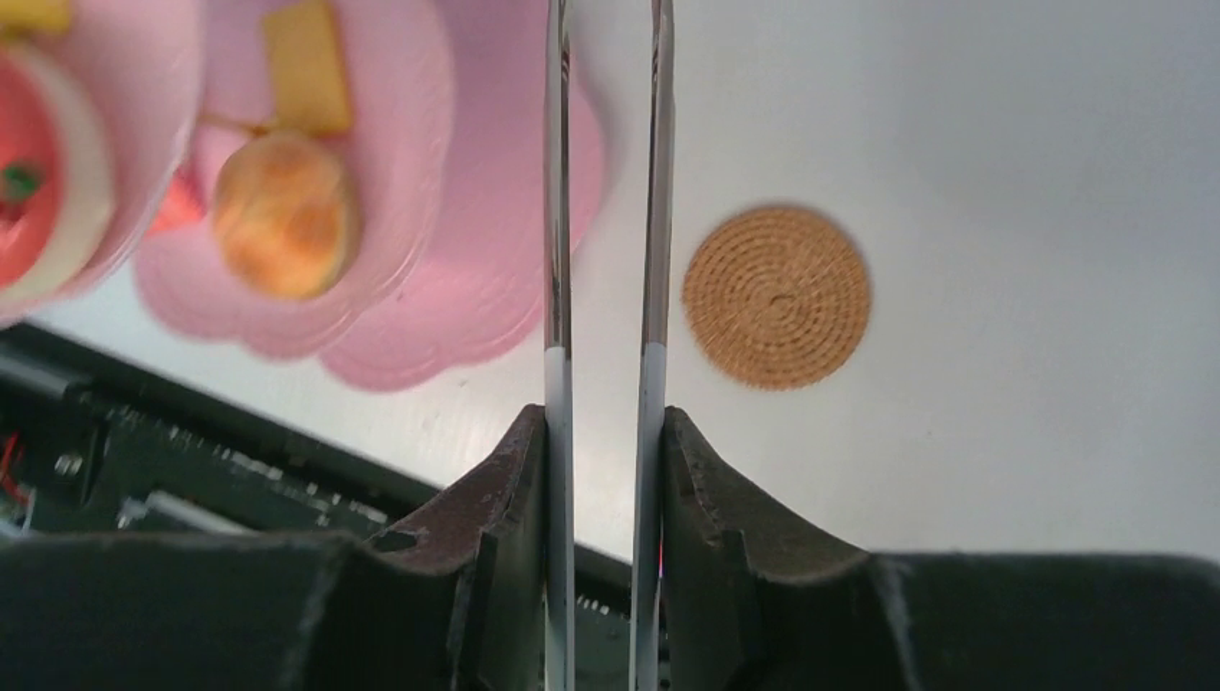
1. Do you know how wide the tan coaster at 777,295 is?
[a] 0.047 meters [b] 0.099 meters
b
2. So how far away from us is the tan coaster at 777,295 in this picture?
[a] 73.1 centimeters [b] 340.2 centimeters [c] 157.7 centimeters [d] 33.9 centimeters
d
